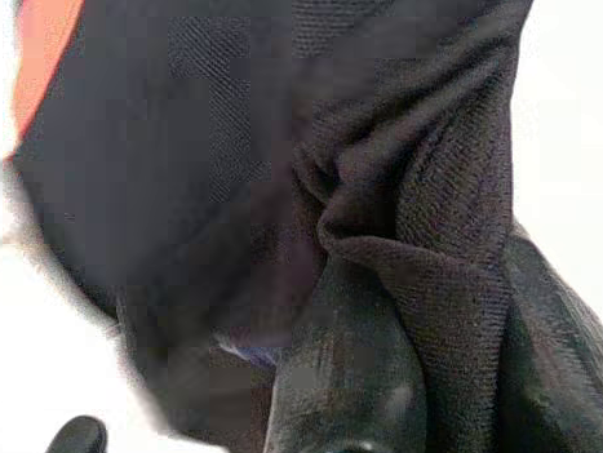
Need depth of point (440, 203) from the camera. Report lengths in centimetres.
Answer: 6 centimetres
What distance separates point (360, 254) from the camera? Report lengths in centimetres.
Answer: 6 centimetres
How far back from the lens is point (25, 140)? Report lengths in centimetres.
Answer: 18 centimetres
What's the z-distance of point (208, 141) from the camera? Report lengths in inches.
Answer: 4 inches
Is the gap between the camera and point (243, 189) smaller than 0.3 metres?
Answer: yes
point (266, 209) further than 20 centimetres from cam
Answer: no
